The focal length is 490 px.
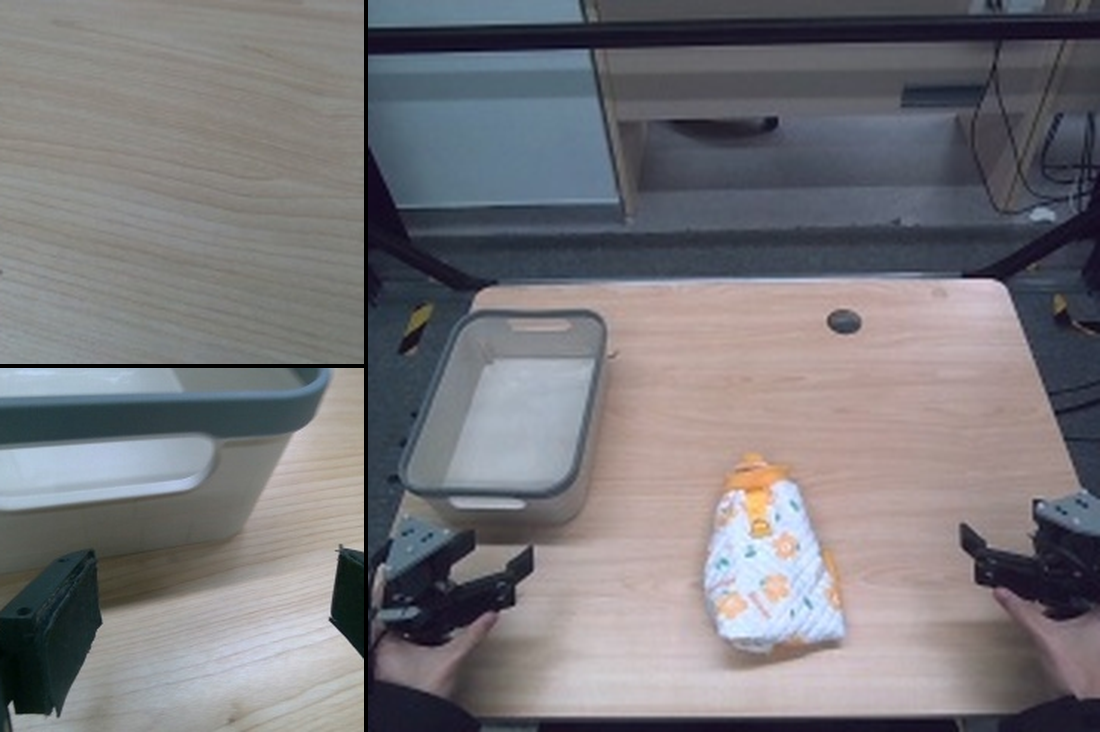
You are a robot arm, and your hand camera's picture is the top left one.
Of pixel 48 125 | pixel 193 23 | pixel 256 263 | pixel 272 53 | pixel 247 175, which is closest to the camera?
pixel 256 263

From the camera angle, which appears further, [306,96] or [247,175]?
[306,96]

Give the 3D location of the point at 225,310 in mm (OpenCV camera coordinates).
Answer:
(14, 44, 166)

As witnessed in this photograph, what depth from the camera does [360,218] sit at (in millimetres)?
193

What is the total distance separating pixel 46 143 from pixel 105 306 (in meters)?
0.09

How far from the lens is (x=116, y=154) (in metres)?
0.22

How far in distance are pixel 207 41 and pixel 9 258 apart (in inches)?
6.53

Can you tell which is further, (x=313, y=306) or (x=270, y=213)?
(x=270, y=213)

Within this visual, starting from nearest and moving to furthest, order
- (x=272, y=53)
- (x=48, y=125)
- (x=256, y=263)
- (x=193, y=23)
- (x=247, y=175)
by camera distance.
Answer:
(x=256, y=263)
(x=247, y=175)
(x=48, y=125)
(x=272, y=53)
(x=193, y=23)

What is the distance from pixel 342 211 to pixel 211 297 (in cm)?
6.5

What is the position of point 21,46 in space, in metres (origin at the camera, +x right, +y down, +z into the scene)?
(-0.092, -0.078, 0.281)

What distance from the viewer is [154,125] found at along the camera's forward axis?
0.760ft

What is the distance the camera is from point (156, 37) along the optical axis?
285 mm

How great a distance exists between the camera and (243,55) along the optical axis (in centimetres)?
27.0

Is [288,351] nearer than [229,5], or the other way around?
[288,351]

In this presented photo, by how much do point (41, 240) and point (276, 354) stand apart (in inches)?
3.74

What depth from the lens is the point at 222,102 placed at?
0.798 ft

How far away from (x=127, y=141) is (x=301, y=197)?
0.08 meters

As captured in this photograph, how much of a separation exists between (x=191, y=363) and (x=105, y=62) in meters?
0.17

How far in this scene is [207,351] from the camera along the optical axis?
6.12 inches

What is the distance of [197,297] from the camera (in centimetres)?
16.9

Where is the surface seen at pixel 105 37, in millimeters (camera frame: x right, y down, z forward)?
(-45, -83, 286)

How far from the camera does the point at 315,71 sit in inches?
10.23
